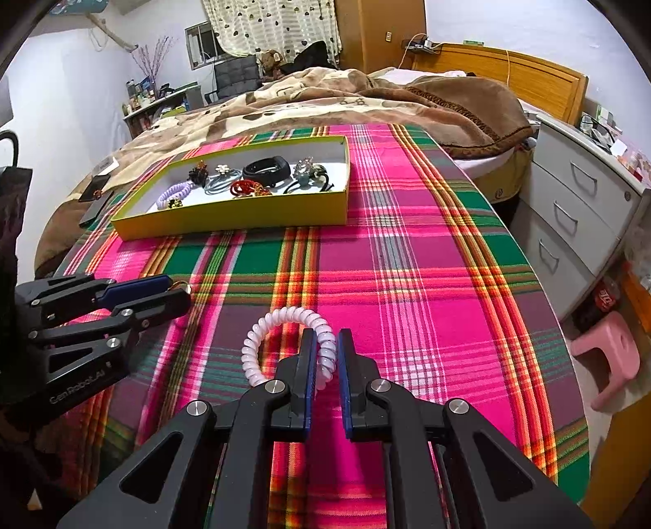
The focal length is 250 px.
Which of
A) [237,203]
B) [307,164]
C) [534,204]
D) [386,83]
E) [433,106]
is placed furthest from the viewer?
[386,83]

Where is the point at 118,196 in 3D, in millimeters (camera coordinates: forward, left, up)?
(358, 403, 138)

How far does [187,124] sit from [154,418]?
1.17m

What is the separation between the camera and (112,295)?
120 mm

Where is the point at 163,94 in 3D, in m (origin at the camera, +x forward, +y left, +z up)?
(1.681, 1.589, 1.700)

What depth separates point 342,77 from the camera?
42.68 inches

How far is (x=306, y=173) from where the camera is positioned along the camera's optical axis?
0.27 metres

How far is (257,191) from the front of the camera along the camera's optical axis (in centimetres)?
24.0

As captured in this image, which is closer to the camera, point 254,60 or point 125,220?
point 125,220

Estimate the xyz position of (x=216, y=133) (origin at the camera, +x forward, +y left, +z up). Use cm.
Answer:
(73.2, 37.5, 45.7)

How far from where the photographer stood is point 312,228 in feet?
0.71

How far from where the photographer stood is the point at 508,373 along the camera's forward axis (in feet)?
0.36

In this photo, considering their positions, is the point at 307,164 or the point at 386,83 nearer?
the point at 307,164

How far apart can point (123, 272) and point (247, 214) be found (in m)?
0.15

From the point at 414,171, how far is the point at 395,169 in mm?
24

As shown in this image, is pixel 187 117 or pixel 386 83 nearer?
pixel 386 83

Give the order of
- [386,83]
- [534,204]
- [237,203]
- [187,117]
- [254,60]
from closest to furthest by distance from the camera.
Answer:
[237,203]
[534,204]
[386,83]
[187,117]
[254,60]

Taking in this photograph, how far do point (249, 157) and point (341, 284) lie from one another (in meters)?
0.25

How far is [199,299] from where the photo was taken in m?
0.17

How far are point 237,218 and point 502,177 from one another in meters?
0.77

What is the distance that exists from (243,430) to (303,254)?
149 millimetres

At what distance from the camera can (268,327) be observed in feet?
0.46

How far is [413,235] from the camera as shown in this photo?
20.0 centimetres
